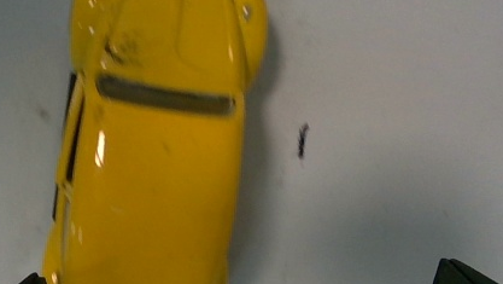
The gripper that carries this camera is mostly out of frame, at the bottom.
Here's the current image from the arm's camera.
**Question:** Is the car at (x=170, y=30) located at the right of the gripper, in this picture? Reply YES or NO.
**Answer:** NO

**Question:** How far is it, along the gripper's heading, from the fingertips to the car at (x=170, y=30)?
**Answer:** Depth-wise, along the approach, the car at (x=170, y=30) lies in front of the fingers by 3.0cm.

